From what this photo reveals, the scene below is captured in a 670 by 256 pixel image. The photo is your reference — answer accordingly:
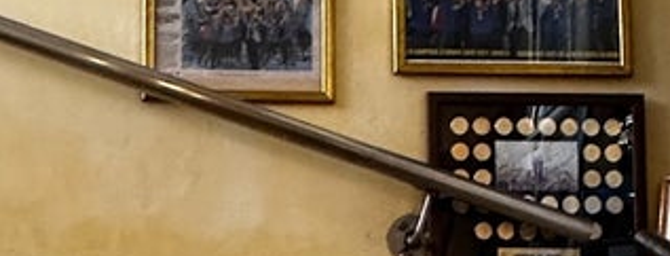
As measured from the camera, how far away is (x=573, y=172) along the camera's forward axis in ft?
6.87

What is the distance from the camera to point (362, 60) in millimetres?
2123

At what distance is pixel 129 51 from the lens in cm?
211

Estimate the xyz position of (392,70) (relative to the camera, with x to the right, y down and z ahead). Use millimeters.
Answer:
(87, -87, 2123)

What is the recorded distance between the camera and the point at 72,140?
208cm

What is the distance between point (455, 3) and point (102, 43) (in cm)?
54

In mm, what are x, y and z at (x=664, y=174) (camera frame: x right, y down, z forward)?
(509, 72, 2123)

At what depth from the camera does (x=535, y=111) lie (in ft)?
6.90

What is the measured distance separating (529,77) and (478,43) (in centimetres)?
9

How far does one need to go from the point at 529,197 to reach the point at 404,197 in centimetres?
19

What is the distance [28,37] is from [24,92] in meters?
0.11

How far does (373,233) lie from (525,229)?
9.0 inches

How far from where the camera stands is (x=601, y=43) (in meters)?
2.14

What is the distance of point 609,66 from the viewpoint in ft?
7.00

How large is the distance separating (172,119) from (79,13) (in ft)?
0.70

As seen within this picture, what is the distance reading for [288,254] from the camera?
2.07m

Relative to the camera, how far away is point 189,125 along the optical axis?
2093 mm

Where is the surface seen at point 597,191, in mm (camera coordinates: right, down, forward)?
(397, 96, 2091)
